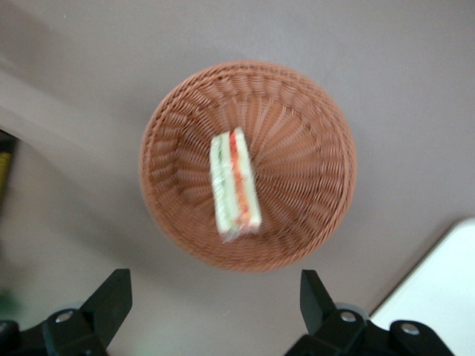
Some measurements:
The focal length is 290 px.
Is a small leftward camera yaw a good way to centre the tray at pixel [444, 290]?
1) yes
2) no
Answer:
2
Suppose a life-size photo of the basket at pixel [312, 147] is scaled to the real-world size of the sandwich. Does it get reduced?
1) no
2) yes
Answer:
2
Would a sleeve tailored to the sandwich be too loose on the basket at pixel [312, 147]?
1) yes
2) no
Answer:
2
